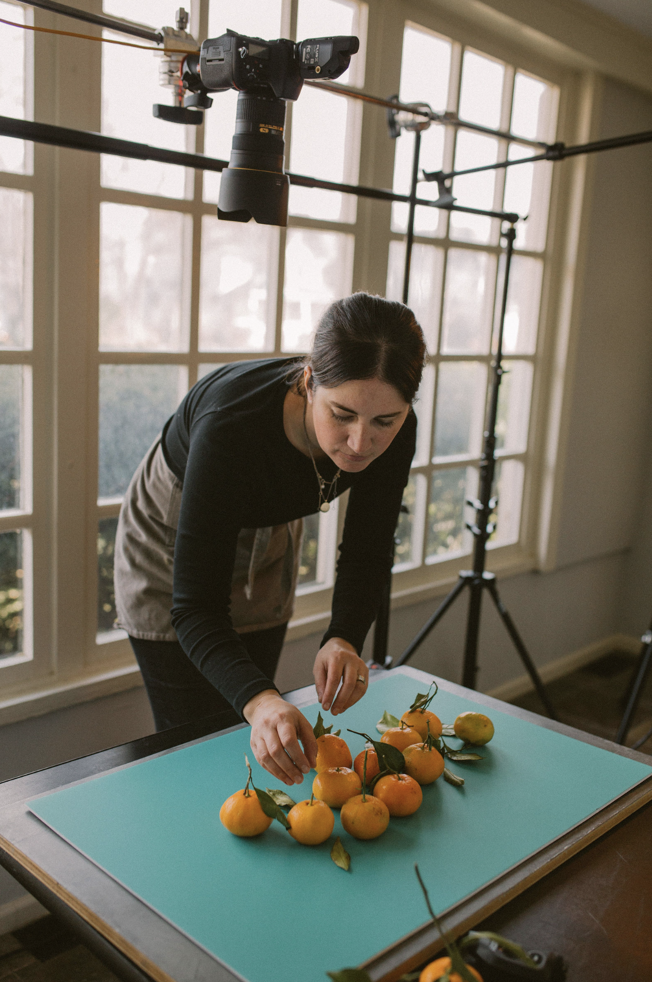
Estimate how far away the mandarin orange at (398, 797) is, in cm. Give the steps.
Edges: (373, 794), (422, 794)
True span: about 7.0 cm
Span in pixels = 422 - 373 = 49 px
Focal length: about 820 px
Depth = focal length * true span / span in pixels = 820 * 7.0 / 49 = 117.1 cm
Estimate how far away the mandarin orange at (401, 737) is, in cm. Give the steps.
Edges: (380, 738), (423, 738)
True span: about 6.8 cm
Span in pixels = 423 - 380 = 43 px
Depth = focal length * true span / span in pixels = 820 * 6.8 / 43 = 129.7 cm
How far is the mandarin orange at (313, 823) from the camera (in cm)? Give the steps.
Edges: (312, 795), (311, 844)
True span: about 6.5 cm
Span in pixels = sqrt((312 - 311)^2 + (844 - 795)^2) = 49 px
Depth = focal length * true span / span in pixels = 820 * 6.5 / 49 = 108.8 cm
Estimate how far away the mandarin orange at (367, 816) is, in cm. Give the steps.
Edges: (340, 816), (389, 816)
True span: about 6.6 cm
Span in pixels = 389 - 340 = 49 px
Depth = focal length * true span / span in pixels = 820 * 6.6 / 49 = 110.4 cm
